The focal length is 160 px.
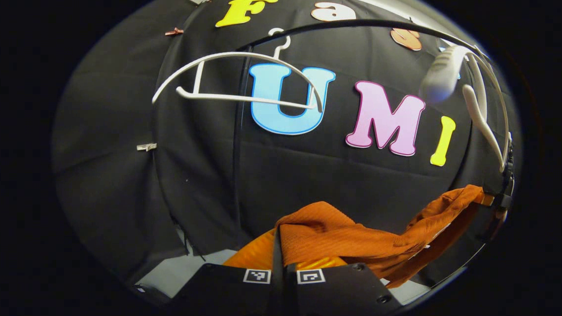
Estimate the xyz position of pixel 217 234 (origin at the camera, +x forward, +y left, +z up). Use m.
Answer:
(0.882, 0.431, -0.580)

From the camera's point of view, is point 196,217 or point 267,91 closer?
point 267,91

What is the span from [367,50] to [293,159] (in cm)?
62.5

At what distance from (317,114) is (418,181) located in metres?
0.620

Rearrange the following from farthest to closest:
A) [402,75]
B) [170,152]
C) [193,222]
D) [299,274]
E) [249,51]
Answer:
[193,222], [170,152], [402,75], [249,51], [299,274]

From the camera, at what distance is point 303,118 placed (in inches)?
22.05

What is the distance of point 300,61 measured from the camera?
488 millimetres

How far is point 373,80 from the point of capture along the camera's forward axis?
466 millimetres

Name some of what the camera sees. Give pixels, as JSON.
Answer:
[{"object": "orange garment", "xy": [358, 235]}, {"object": "white hanger", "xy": [482, 99]}, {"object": "black rail", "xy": [364, 23]}]

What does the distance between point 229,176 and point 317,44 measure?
29.71 inches

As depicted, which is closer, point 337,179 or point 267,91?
point 267,91

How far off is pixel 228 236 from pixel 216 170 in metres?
0.561

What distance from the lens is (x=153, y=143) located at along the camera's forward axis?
61.4 cm

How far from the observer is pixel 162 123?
60.5 centimetres

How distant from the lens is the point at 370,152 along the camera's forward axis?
571 mm

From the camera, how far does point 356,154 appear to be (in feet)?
1.913

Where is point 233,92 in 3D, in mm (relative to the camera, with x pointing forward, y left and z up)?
(564, 193, 298)

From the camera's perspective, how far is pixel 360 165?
0.596 m
